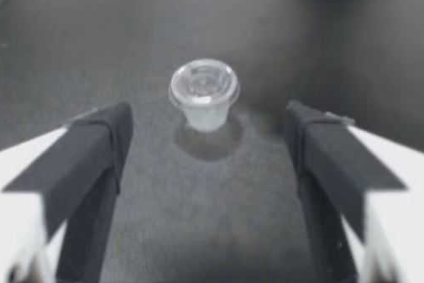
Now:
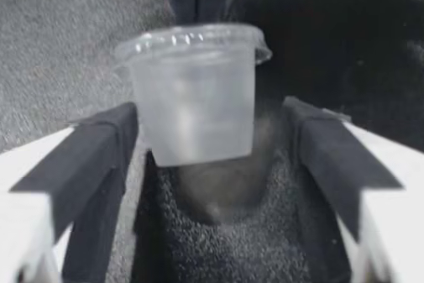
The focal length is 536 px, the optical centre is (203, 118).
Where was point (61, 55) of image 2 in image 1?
[129, 92]
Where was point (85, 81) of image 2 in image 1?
[140, 103]
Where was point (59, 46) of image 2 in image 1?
[128, 88]
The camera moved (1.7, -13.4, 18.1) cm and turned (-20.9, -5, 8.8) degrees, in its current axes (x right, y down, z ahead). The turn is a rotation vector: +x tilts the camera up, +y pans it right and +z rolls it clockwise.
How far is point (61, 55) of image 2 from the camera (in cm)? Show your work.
Same point in image 1: (129, 92)
Lens distortion: small
Without the rotation = (129, 92) rotated by (20.9, 5, -8.8) degrees = (153, -106)
Parallax in y = -106 - 55 = -161 px
Pixels from centre = -106 - 118 = -224 px
Depth = (focal length × move down - pixels from centre × move ahead) / parallax = (536 × (-13.4) - (-224) × 18.1) / (-161) = (-7182.4 - (-4054.4)) / (-161) = -3128 / (-161) = 19.4 cm
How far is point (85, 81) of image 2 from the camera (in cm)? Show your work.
Same point in image 1: (140, 103)
Lens distortion: small
Without the rotation = (140, 103) rotated by (20.9, 5, -8.8) degrees = (167, -95)
Parallax in y = -95 - 81 = -176 px
Pixels from centre = -95 - 118 = -213 px
Depth = (focal length × move down - pixels from centre × move ahead) / parallax = (536 × (-13.4) - (-213) × 18.1) / (-176) = (-7182.4 - (-3855.3)) / (-176) = -3327.1 / (-176) = 18.9 cm
